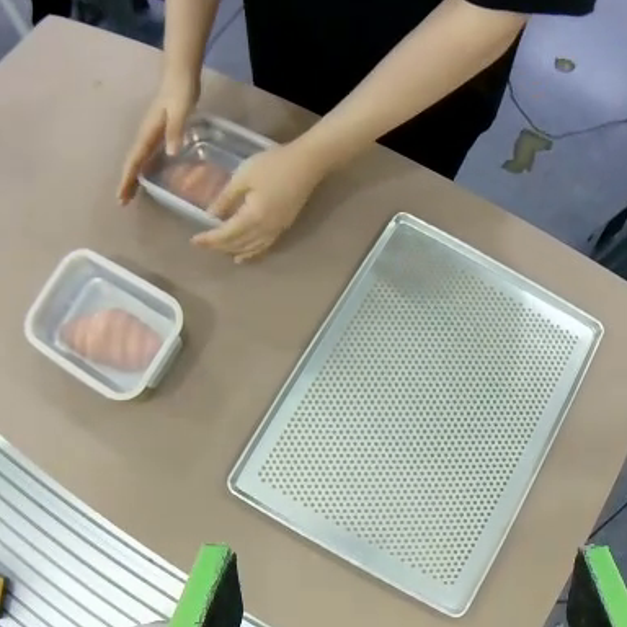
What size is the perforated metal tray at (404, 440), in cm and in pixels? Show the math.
Physical span: about 40.7 cm
Opposite edges: (340, 557), (505, 268)
Span in pixels = sqrt((505 - 340)^2 + (557 - 268)^2) = 333 px
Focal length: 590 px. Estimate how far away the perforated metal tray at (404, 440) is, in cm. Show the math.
Distance from the camera = focal length * physical span / span in pixels = 590 * 40.7 / 333 = 72.1 cm
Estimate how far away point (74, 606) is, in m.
0.723
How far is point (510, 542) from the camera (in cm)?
66.4
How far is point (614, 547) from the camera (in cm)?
156.2
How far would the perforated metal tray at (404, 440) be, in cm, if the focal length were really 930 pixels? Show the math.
Distance from the camera = focal length * physical span / span in pixels = 930 * 40.7 / 333 = 113.7 cm
